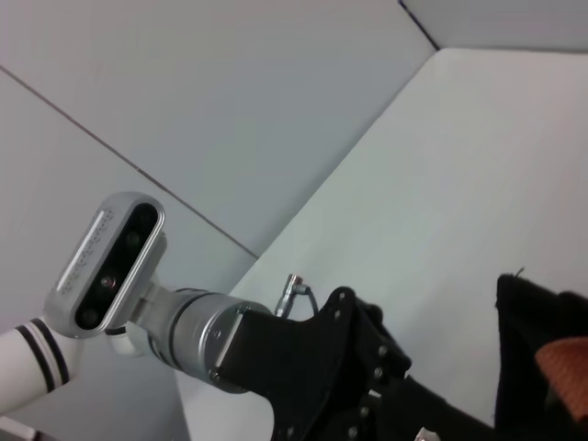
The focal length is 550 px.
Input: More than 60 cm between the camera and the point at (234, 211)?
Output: Yes.
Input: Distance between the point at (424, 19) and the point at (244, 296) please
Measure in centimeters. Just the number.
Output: 45.4
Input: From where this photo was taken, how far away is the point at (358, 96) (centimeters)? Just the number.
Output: 80.0
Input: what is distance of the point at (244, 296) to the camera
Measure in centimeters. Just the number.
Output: 77.7
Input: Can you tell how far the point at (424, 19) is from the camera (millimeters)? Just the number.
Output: 766
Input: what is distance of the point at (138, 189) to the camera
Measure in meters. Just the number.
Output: 0.733
